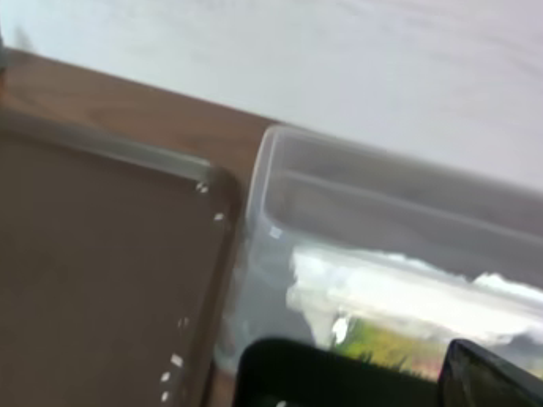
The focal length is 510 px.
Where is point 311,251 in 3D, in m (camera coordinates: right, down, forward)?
(0.026, 0.033, 0.363)

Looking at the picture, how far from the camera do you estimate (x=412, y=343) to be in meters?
0.320

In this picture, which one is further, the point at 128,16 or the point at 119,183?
the point at 128,16

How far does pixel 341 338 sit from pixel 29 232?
22.4cm

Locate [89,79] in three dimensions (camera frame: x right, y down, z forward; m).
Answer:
(-0.214, -0.146, 0.573)

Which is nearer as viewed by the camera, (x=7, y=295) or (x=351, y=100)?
(x=7, y=295)

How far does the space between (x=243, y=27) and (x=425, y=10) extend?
17.9 cm

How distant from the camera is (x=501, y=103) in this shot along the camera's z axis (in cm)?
56.8

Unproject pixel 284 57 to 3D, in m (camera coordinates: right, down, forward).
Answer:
(0.012, -0.159, 0.566)

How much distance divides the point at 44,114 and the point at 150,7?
17.2 cm

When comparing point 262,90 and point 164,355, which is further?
point 262,90

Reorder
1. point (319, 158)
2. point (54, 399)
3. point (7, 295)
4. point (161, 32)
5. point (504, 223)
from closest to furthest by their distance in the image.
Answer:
point (54, 399) → point (7, 295) → point (319, 158) → point (504, 223) → point (161, 32)

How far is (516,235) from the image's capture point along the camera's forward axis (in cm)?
40.1

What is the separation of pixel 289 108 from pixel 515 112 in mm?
228

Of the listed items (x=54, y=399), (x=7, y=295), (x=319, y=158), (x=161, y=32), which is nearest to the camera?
(x=54, y=399)

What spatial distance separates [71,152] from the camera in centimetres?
44.3

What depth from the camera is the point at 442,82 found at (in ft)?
1.846

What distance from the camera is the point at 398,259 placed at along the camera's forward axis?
38.5 cm

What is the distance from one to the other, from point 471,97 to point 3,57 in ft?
1.680

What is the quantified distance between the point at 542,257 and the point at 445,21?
10.00 inches

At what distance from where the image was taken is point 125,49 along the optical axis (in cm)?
57.8

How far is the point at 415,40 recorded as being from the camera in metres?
0.544

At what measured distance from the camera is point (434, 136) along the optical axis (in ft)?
1.946
